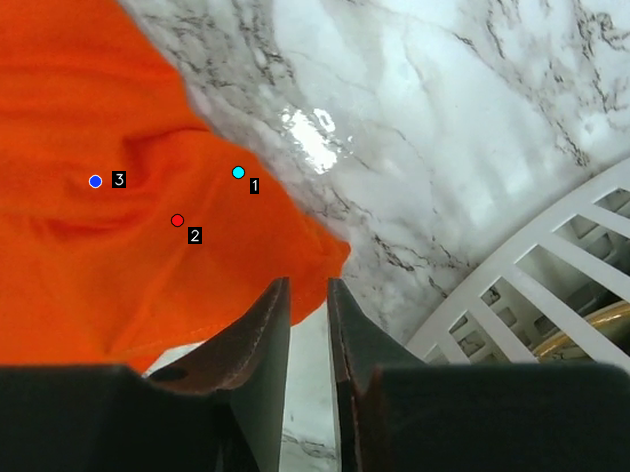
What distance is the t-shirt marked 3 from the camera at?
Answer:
15 cm
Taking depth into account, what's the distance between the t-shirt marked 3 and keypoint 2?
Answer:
3 cm
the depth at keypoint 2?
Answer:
16 cm
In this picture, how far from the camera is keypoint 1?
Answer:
16 cm
